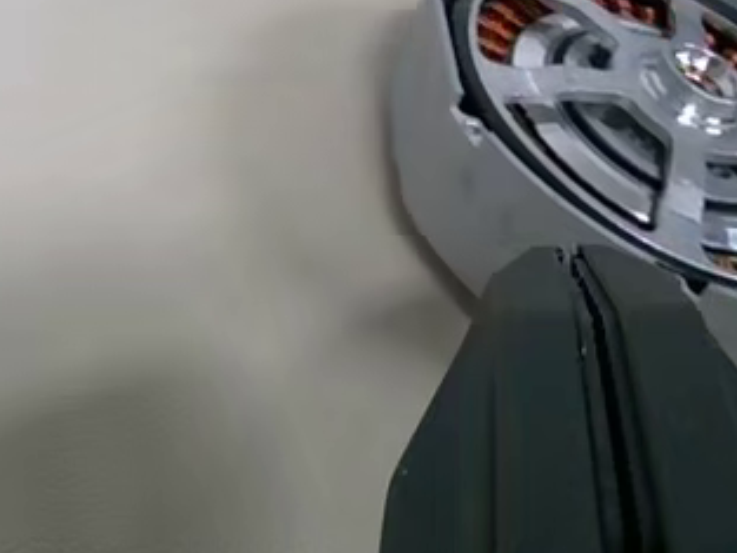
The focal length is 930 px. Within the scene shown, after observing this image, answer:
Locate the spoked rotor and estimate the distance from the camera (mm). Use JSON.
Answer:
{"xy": [693, 137], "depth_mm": 146}

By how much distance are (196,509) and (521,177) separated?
0.195ft

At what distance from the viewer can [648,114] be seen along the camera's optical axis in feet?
0.48

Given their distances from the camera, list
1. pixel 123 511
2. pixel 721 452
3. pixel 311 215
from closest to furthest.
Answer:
pixel 721 452 < pixel 123 511 < pixel 311 215

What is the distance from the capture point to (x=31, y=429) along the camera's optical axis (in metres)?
0.11

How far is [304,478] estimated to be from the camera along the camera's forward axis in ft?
0.38

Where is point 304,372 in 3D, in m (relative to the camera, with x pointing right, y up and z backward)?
(-0.008, -0.013, -0.126)

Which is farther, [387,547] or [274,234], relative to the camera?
[274,234]

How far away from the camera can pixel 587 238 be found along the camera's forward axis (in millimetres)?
127

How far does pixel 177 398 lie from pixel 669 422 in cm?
6.9

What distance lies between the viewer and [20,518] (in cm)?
10.5

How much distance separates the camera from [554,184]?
0.421 ft

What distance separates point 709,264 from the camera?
0.435 feet

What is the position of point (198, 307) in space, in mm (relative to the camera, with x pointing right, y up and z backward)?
(-22, -4, -127)

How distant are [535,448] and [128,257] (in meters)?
0.08

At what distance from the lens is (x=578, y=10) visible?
0.546 feet

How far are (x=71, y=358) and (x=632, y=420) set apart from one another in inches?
2.92

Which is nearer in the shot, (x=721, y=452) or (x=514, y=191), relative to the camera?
(x=721, y=452)
